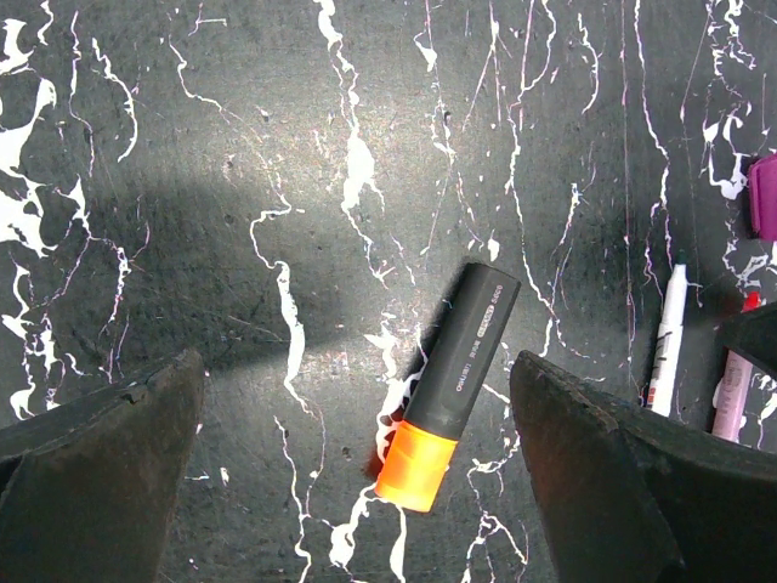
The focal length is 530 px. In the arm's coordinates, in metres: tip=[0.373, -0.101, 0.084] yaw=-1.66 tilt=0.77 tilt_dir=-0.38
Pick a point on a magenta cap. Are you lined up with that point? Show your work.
Magenta cap: at (767, 173)
Going straight down, the gripper lands at: (313, 317)
Error right in the picture ≈ 0.219 m
Error up in the picture ≈ 0.063 m
Picture right, in the arm's axes = (cos(yaw), sin(yaw)) = (cos(-1.66), sin(-1.66)) = (-0.089, -0.996)
Picture up, in the arm's axes = (-sin(yaw), cos(yaw)) = (0.996, -0.089)
Move = error right * picture right + error up * picture up = 0.219 * (-0.089, -0.996) + 0.063 * (0.996, -0.089) = (0.043, -0.224) m
Target = tip + move = (0.373, -0.101) + (0.043, -0.224) = (0.416, -0.325) m
Length of the move = sqrt(0.043^2 + (-0.224)^2) = 0.228 m
Lined up (within 0.02 m)? 0.228 >= 0.02, so no
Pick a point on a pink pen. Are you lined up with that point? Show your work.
Pink pen: at (735, 381)
Going straight down, the gripper lands at: (313, 317)
Error right in the picture ≈ 0.224 m
Error up in the picture ≈ -0.044 m
Picture right, in the arm's axes = (cos(yaw), sin(yaw)) = (cos(-1.66), sin(-1.66)) = (-0.089, -0.996)
Picture up, in the arm's axes = (-sin(yaw), cos(yaw)) = (0.996, -0.089)
Move = error right * picture right + error up * picture up = 0.224 * (-0.089, -0.996) + (-0.044) * (0.996, -0.089) = (-0.064, -0.219) m
Target = tip + move = (0.373, -0.101) + (-0.064, -0.219) = (0.309, -0.320) m
Length of the move = sqrt((-0.064)^2 + (-0.219)^2) = 0.228 m
Lined up (within 0.02 m)? 0.228 >= 0.02, so no
